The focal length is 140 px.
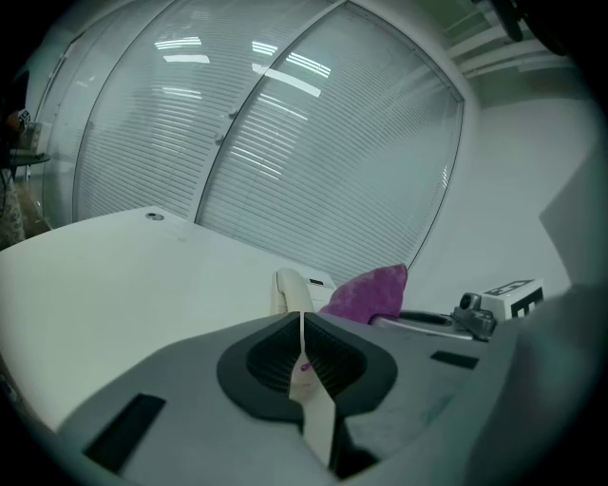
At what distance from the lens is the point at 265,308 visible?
28.7 cm

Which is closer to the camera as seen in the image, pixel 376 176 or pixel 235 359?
pixel 235 359

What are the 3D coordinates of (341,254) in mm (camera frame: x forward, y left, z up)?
(644, -165, -58)

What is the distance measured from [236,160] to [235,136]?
0.094 metres

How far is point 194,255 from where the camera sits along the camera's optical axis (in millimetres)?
322

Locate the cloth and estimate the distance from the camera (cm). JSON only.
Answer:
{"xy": [370, 292], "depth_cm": 14.2}

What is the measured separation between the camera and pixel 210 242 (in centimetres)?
41.5

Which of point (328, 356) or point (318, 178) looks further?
point (318, 178)

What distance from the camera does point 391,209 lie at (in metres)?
0.613

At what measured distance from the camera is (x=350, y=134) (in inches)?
18.86

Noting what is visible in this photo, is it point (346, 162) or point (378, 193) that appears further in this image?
point (378, 193)

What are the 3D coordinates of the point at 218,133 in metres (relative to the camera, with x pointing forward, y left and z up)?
(0.379, 0.298, 0.377)

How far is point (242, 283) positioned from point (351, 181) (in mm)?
535

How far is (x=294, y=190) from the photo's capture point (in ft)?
1.711

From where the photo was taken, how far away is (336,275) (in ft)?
2.219

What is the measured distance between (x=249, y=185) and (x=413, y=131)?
816 mm

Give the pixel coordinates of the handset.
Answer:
(288, 289)

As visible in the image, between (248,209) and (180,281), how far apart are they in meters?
0.349

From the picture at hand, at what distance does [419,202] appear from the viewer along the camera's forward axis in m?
0.628
